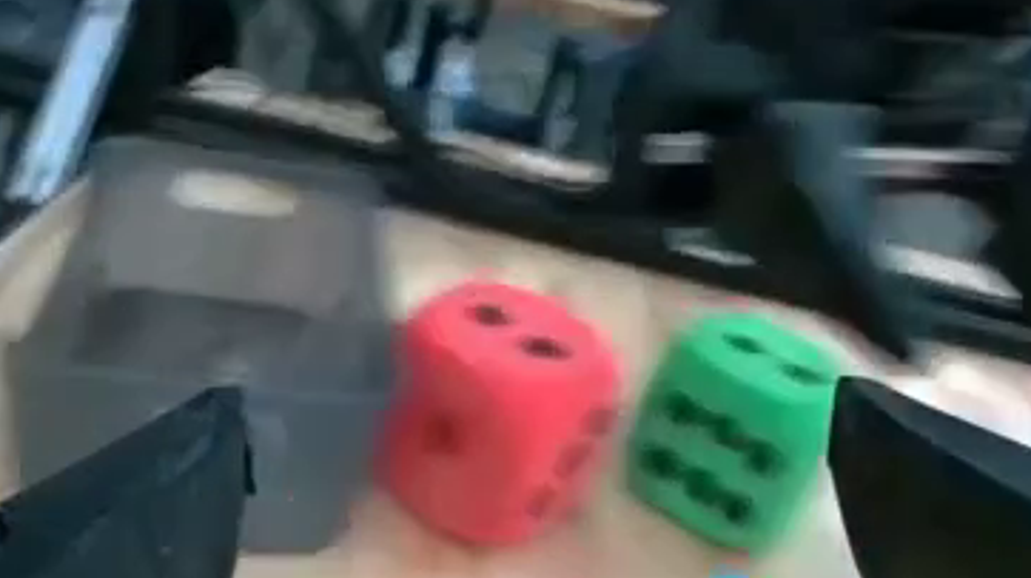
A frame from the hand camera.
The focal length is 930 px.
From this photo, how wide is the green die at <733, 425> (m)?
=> 0.077 m or so.
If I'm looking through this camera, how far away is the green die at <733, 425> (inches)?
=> Its depth is about 15.4 in.
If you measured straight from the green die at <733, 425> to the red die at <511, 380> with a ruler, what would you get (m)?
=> That's roughly 0.107 m.
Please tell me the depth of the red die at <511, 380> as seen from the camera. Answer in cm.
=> Depth: 34.9 cm.
